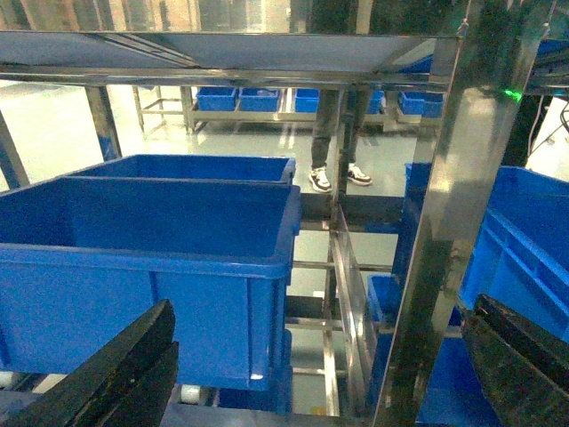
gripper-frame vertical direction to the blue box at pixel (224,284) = down
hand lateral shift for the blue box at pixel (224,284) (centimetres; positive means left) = 7.5
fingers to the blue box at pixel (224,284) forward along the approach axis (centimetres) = 20.5
